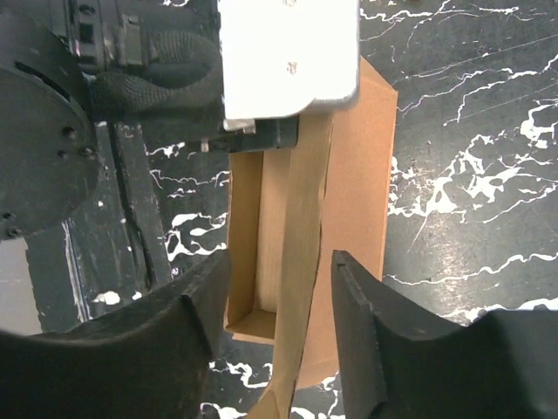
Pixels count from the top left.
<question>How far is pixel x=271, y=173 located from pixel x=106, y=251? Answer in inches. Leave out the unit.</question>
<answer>7.2</answer>
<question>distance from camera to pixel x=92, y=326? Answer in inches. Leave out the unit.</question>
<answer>3.0</answer>
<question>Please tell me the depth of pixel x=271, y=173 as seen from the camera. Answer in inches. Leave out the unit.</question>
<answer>12.5</answer>
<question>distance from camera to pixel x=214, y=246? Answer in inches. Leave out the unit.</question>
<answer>13.3</answer>
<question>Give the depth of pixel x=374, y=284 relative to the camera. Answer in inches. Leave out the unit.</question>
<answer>4.1</answer>
